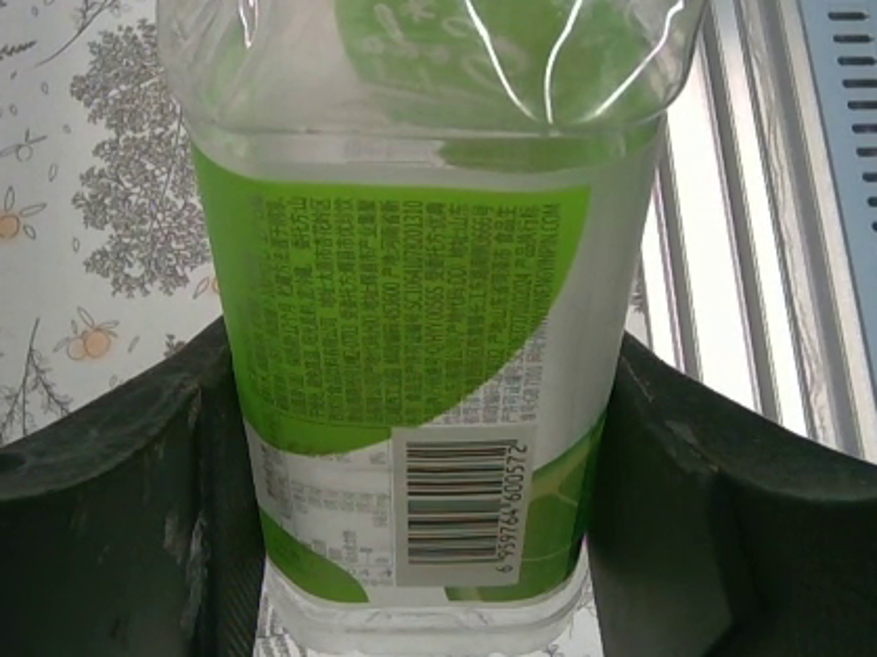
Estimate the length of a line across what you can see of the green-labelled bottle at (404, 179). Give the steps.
Physical size ≈ 4.6 cm
Endpoints: (199, 179), (651, 179)
Size in the image = 651 - 199 = 452 px
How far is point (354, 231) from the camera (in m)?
0.080
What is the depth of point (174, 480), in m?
0.087
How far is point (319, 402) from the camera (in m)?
0.094
